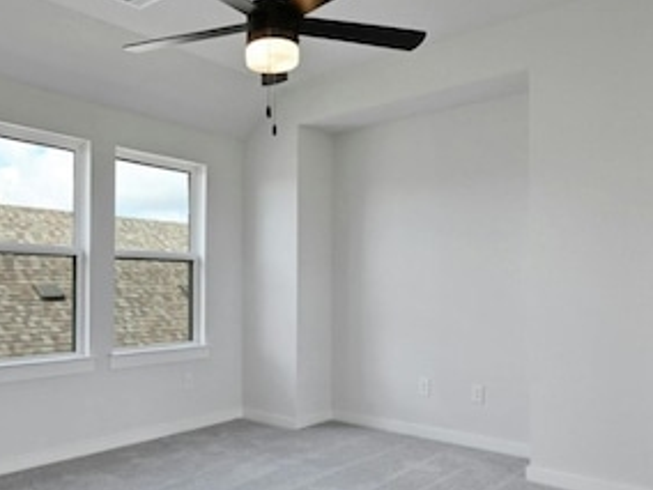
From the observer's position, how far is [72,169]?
4.20m

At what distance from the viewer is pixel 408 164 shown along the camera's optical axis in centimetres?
503

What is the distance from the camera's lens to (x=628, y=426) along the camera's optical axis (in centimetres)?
349

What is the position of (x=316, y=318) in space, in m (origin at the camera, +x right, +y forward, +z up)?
(-0.11, 5.19, -0.62)

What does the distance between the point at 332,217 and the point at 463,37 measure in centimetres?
179

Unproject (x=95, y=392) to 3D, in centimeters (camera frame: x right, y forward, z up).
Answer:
(-161, 415, -102)

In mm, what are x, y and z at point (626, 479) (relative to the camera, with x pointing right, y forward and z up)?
(1558, 3485, -1250)

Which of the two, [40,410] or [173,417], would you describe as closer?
[40,410]

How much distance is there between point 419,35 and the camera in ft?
8.43

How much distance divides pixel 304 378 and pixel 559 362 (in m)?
2.03

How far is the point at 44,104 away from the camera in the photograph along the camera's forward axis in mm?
3965

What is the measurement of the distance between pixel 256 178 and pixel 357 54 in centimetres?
140

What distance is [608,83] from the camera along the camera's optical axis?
12.0 feet

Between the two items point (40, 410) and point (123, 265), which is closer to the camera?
point (40, 410)

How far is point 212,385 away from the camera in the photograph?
5032 millimetres

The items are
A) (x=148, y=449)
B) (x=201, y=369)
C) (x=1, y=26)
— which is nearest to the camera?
(x=1, y=26)

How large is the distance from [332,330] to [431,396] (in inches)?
39.9

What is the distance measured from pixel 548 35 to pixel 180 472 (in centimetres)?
336

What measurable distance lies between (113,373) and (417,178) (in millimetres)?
2689

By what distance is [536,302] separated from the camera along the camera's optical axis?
3.86 meters

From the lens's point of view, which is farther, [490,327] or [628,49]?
[490,327]

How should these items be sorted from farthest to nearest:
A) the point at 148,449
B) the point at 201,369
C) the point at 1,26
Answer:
the point at 201,369 → the point at 148,449 → the point at 1,26

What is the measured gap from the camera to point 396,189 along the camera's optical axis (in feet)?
16.6
